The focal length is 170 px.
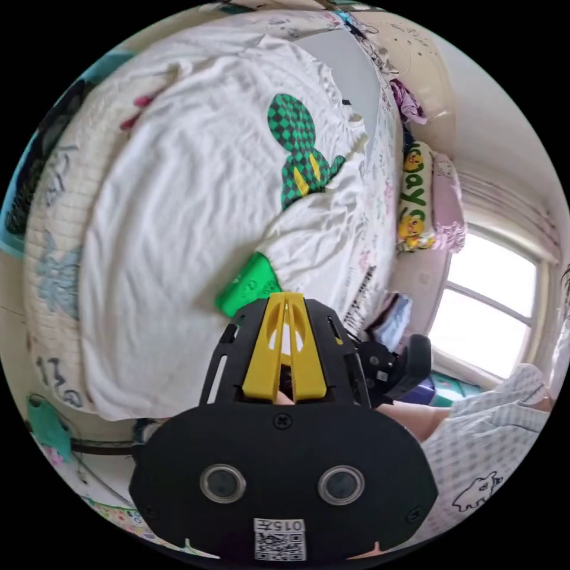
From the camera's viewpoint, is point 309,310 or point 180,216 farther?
point 180,216

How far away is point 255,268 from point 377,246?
2.263 feet

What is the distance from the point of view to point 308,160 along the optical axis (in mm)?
219

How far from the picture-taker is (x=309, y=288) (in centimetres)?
33.3

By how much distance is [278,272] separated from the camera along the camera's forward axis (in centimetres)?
23.7

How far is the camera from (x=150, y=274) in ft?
0.404

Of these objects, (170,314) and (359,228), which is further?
(359,228)

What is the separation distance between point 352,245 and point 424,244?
1.016 m

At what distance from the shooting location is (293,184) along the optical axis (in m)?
0.216

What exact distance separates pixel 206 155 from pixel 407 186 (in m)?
1.347

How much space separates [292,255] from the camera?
257mm

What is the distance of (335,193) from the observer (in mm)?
274

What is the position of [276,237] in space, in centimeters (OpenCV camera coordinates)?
(-1.6, -7.3, 22.5)

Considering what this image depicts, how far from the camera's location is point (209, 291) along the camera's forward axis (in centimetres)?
17.7

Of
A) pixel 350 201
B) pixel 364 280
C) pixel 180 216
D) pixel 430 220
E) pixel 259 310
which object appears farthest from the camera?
pixel 430 220

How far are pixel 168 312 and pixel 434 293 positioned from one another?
5.819 ft

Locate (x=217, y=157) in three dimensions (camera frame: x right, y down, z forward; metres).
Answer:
(-0.074, -0.138, 0.130)

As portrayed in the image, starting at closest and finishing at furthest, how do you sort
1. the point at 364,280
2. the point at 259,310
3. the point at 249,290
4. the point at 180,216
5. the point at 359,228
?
the point at 259,310
the point at 180,216
the point at 249,290
the point at 359,228
the point at 364,280

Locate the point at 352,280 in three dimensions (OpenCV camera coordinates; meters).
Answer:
(0.217, -0.033, 0.539)

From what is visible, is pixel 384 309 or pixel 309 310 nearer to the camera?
pixel 309 310

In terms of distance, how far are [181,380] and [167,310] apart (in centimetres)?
9.9

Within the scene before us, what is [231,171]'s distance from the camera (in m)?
0.149

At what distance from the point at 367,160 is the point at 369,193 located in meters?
0.111
